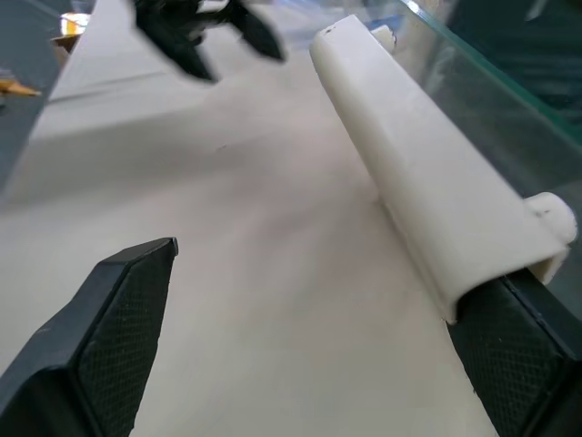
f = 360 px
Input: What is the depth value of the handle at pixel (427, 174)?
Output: roughly 9.2 centimeters
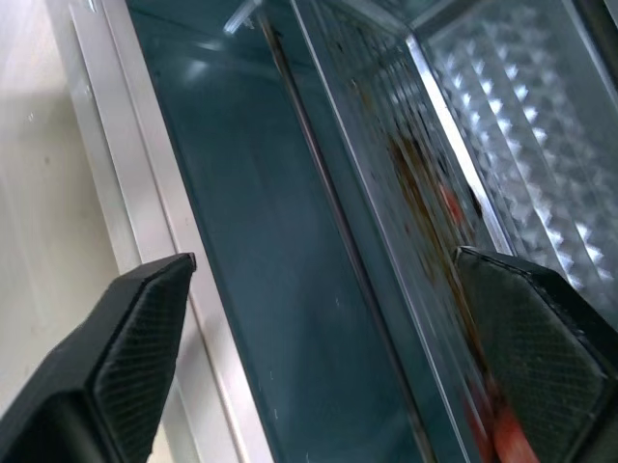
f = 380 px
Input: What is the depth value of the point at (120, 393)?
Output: roughly 6.1 centimeters
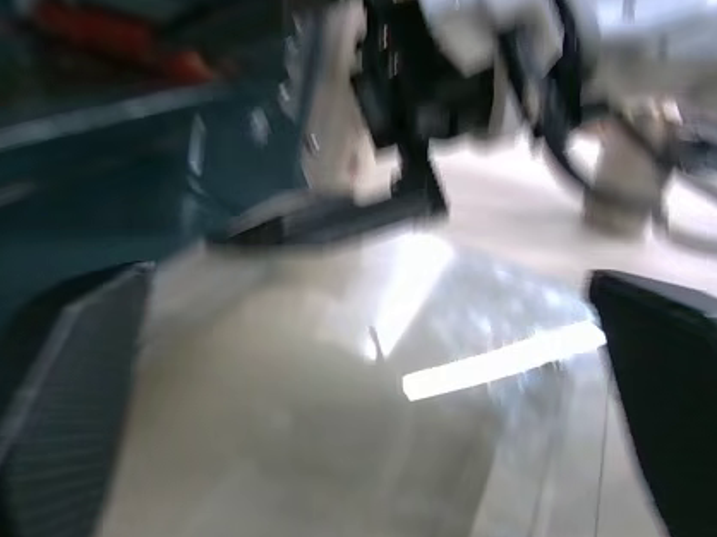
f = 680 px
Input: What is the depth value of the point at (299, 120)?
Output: roughly 34.8 centimeters
